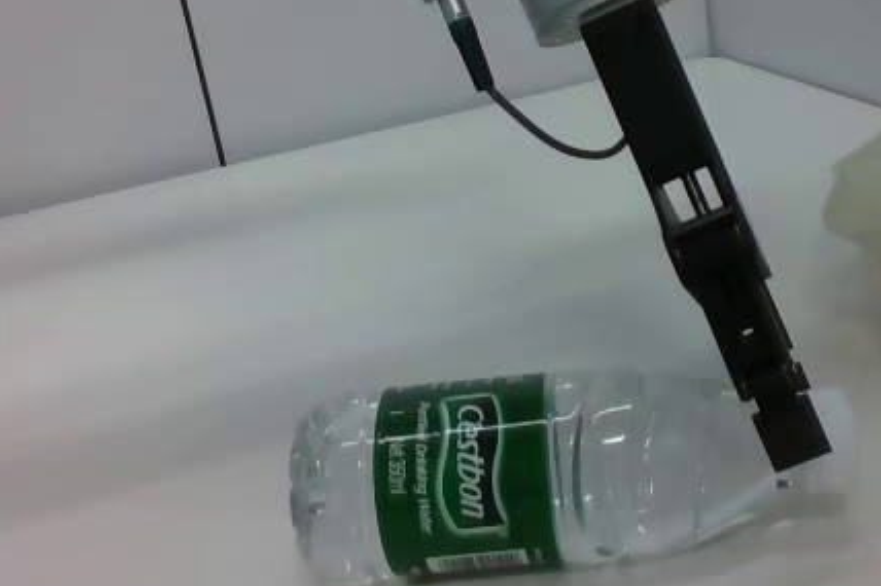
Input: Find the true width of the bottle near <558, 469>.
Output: 6.1 cm
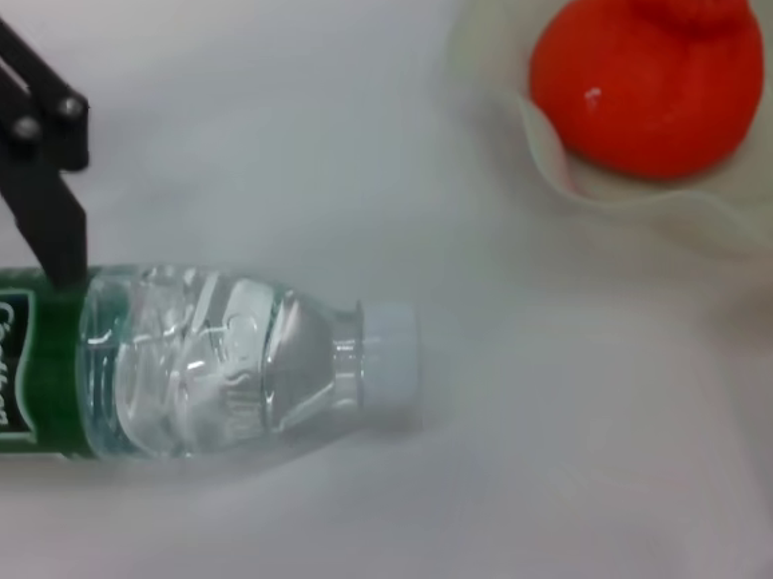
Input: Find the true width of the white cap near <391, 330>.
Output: 1.7 cm
